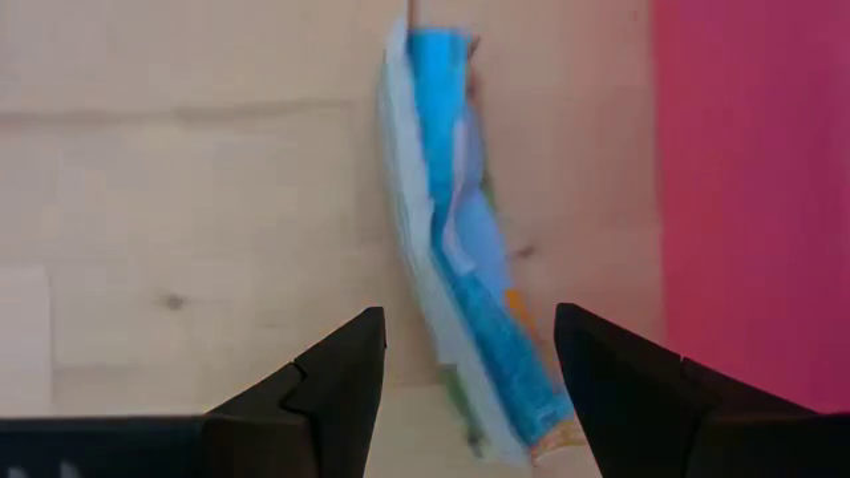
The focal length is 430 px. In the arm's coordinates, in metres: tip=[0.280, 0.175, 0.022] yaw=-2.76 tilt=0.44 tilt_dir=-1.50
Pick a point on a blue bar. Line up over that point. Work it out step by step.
Blue bar: pixel (458, 267)
Where the gripper would land: (467, 317)
Error right in the picture ≈ -0.001 m
Error up in the picture ≈ 0.013 m
Picture right, in the arm's axes = (cos(yaw), sin(yaw)) = (cos(-2.76), sin(-2.76)) = (-0.928, -0.372)
Picture up, in the arm's axes = (-sin(yaw), cos(yaw)) = (0.372, -0.928)
Move = error right · picture right + error up · picture up = -0.001 · (-0.928, -0.372) + 0.013 · (0.372, -0.928) = (0.006, -0.012) m
New position = tip + move = (0.280, 0.175) + (0.006, -0.012) = (0.286, 0.163) m
Distance to move = √(0.006² + (-0.012)²) = 0.013 m
Lined up to begin with (within 0.02 m)? 0.013 < 0.02, so yes
